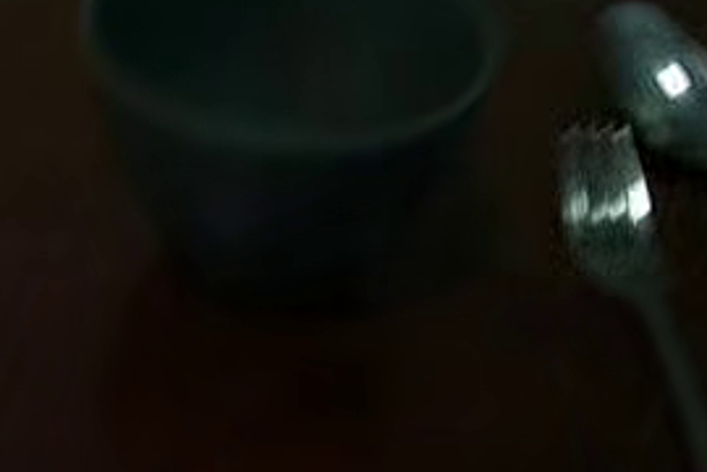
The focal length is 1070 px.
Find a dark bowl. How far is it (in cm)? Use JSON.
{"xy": [294, 72], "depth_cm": 30.5}
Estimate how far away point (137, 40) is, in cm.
27.8
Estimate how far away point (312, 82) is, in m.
0.306
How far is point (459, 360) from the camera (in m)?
0.288
